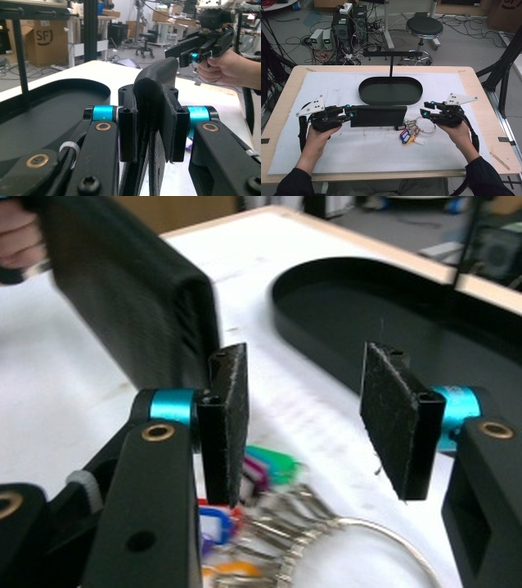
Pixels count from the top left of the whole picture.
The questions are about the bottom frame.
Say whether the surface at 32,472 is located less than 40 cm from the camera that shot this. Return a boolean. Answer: true
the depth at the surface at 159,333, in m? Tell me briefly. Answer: The distance from the camera to the surface at 159,333 is 0.149 m.
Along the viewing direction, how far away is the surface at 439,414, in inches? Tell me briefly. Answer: The camera sees the surface at 439,414 at a depth of 2.9 in.
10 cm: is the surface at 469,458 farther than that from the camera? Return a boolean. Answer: false
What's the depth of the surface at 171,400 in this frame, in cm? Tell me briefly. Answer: From where the picture was taken, the surface at 171,400 is about 8.3 cm away.
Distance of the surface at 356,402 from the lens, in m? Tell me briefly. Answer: The depth of the surface at 356,402 is 0.277 m.
